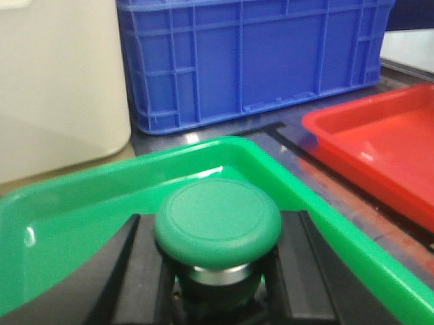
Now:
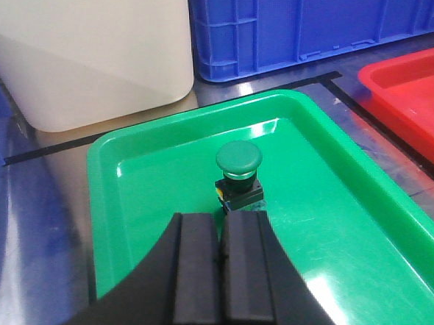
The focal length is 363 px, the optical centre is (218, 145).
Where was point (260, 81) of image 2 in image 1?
[203, 133]
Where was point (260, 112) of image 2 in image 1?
[202, 161]
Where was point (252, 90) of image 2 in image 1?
[194, 140]
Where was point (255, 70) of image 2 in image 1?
[197, 121]
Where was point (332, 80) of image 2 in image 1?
[277, 129]
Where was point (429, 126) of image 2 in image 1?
[379, 166]
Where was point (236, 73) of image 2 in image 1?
[177, 124]
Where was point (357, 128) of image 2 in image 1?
[307, 174]
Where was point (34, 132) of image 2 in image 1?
out of view
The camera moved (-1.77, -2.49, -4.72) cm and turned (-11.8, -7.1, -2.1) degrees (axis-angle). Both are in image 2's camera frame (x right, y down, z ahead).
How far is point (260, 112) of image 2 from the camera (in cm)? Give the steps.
Same point in image 1: (202, 161)
Lens distortion: small
Without the rotation = (202, 161) rotated by (11.8, 7.1, 2.1) degrees = (248, 86)
Disparity in y = 86 − 112 = -26 px
Pixels from centre = 86 − 145 = -59 px
Depth = (focal length × move down − pixels from centre × move ahead) / disparity = (363 × (-2.49) − (-59) × (-4.72)) / (-26) = (-903.87 − 278.48) / (-26) = -1182.35 / (-26) = 45.5 cm
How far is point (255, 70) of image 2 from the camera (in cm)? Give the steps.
Same point in image 1: (197, 121)
Lens distortion: small
Without the rotation = (197, 121) rotated by (11.8, 7.1, 2.1) degrees = (245, 44)
Disparity in y = 44 − 70 = -26 px
Pixels from centre = 44 − 145 = -101 px
Depth = (focal length × move down − pixels from centre × move ahead) / disparity = (363 × (-2.49) − (-101) × (-4.72)) / (-26) = (-903.87 − 476.72) / (-26) = -1380.59 / (-26) = 53.1 cm
